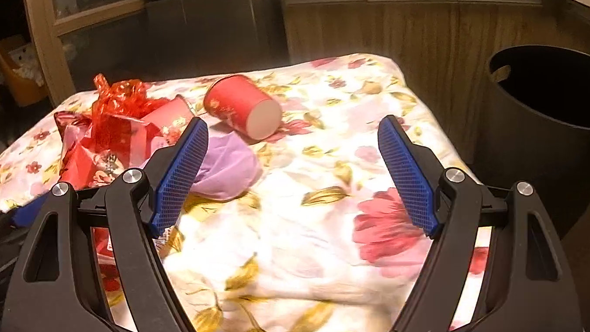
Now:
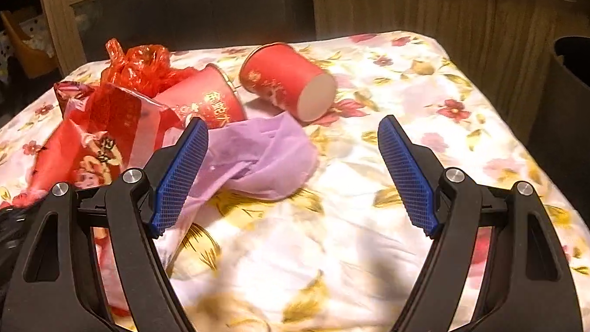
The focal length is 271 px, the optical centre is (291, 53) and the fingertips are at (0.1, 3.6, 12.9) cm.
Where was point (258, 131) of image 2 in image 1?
[213, 146]
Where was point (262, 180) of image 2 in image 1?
[214, 184]
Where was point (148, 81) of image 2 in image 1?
[129, 110]
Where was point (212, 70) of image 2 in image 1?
[179, 100]
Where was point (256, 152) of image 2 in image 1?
[209, 162]
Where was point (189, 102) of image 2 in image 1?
[162, 125]
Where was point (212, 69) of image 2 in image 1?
[180, 99]
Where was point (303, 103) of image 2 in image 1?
[251, 125]
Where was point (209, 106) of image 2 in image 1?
[176, 129]
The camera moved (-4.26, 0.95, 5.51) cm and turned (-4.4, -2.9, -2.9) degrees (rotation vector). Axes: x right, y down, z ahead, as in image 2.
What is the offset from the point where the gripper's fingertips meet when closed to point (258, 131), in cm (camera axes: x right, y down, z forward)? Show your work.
Match in image 1: (213, 146)
Lens distortion: too large to triangulate
Estimated depth ≈ 18.0 cm
Right of the camera ≈ -2.3 cm
Down from the camera ≈ 5.3 cm
Offset = (right, down, depth) - fingertips = (-2.3, 5.3, 18.0) - (0.1, 3.6, 12.9) = (-2.4, 1.7, 5.1) cm
Would closing now pinch that exact spot? no
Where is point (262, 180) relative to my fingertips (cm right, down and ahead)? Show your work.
Match in image 1: (214, 184)
Lens distortion: too large to triangulate
Estimated depth ≈ 16.6 cm
Right of the camera ≈ -1.9 cm
Down from the camera ≈ 8.5 cm
Offset = (right, down, depth) - fingertips = (-1.9, 8.5, 16.6) - (0.1, 3.6, 12.9) = (-2.0, 4.9, 3.7) cm
Would closing now pinch that exact spot? no
